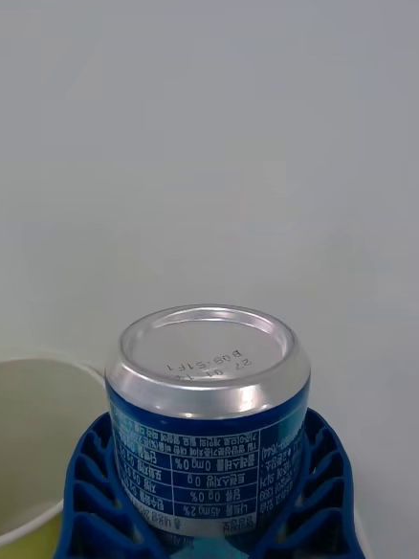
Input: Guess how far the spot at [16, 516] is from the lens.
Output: 41.2 cm, roughly.
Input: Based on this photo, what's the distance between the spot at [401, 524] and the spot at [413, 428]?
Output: ~11.0 cm
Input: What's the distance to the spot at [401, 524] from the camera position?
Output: About 32.7 cm from the camera.
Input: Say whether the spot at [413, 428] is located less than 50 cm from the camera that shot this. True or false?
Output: true
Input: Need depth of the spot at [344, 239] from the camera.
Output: The depth is 28.3 cm.
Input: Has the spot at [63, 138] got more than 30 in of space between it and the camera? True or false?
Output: false
